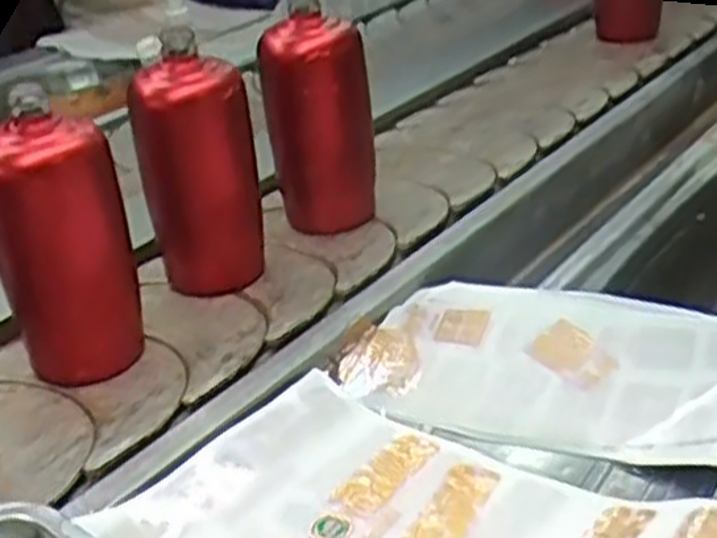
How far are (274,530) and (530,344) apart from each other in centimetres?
21.7

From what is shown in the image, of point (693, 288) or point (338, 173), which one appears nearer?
point (338, 173)

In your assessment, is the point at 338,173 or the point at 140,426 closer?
the point at 140,426

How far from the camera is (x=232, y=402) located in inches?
23.70

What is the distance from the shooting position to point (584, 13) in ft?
4.92

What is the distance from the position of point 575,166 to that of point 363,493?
0.46m

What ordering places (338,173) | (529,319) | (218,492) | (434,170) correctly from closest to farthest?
(218,492) < (529,319) < (338,173) < (434,170)

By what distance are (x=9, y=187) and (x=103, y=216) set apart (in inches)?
2.33

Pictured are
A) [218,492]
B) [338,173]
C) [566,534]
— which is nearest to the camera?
[566,534]

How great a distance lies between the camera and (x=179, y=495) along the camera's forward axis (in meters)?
0.53

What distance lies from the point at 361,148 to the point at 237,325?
0.20 m

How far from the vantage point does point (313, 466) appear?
0.56m

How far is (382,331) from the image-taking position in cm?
67.6

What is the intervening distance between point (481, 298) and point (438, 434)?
14.1 cm

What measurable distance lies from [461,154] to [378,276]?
27.7 centimetres

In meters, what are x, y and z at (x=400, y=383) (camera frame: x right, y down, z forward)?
(0.027, 0.073, 0.626)

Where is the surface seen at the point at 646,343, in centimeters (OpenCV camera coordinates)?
(17.9, 4.6, 60.9)

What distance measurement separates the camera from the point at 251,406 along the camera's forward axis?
59.7 cm

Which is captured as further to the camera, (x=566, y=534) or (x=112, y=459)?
(x=112, y=459)

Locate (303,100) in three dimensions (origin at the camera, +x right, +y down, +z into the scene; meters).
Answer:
(-0.044, -0.135, 0.788)

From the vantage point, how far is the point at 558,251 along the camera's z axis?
2.820 ft

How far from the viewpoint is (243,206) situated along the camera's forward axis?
737mm

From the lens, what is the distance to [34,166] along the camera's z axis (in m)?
0.60
